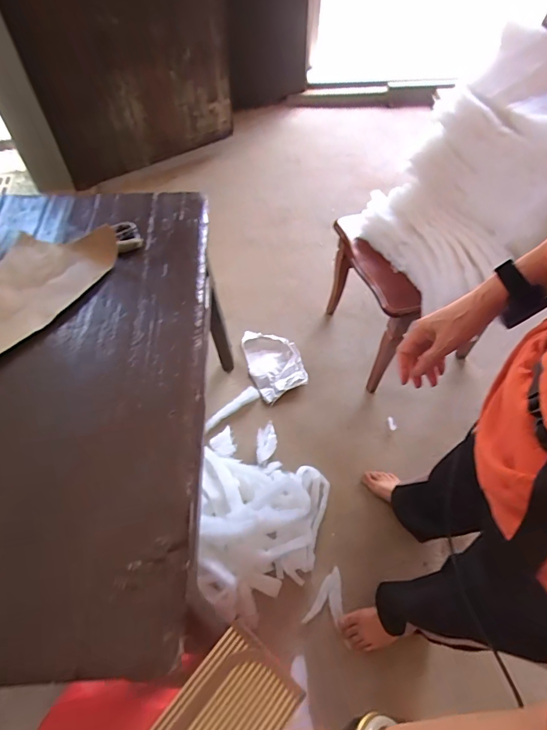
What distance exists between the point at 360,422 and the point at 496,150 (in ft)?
2.762

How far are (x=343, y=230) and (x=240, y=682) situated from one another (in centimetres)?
110.4

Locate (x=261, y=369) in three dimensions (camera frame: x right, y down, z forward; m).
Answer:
(-0.042, 0.016, 1.482)

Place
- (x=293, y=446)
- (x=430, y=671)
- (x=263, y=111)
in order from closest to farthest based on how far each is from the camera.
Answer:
1. (x=430, y=671)
2. (x=293, y=446)
3. (x=263, y=111)

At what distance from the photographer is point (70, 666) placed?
0.447 metres

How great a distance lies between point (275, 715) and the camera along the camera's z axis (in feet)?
1.812

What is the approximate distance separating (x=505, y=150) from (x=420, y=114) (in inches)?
67.41

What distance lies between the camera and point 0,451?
0.604m

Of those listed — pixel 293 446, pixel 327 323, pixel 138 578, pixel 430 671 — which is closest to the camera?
pixel 138 578

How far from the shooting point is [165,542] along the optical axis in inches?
20.66

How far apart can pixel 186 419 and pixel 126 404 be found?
0.328 ft

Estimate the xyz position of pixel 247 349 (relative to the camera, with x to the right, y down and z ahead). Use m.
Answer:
(-0.095, -0.058, 1.511)

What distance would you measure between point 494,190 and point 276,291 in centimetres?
88.8

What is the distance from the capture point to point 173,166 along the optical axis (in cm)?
188.0

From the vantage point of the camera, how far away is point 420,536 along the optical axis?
1.116 metres

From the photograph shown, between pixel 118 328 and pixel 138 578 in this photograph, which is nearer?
pixel 138 578

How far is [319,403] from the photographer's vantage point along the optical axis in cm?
143.9

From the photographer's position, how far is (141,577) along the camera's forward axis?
0.504 meters

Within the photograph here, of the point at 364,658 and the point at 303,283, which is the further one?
the point at 303,283

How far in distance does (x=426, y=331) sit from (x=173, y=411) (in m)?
0.380

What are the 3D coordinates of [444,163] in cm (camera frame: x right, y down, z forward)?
(41.3, -48.7, 101.0)

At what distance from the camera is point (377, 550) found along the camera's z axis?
1.144m

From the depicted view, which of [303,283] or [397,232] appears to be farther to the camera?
[303,283]
